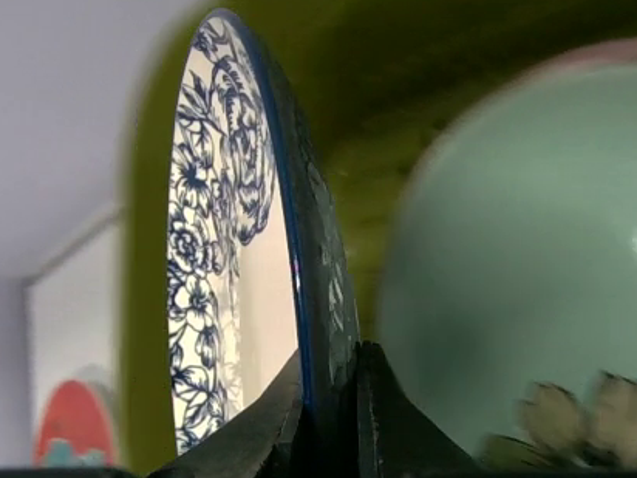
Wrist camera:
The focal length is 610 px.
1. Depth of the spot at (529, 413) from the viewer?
Relative to the camera, the spot at (529, 413) sits at a depth of 271 mm.
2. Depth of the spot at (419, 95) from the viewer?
Relative to the camera, the spot at (419, 95) sits at a depth of 361 mm.
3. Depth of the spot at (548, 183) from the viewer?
Relative to the camera, the spot at (548, 183) sits at a depth of 281 mm.
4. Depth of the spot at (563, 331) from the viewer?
Relative to the camera, the spot at (563, 331) sits at a depth of 268 mm.
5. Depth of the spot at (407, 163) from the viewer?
Relative to the camera, the spot at (407, 163) sits at a depth of 369 mm.
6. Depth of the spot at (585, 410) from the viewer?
Relative to the camera, the spot at (585, 410) sits at a depth of 254 mm.
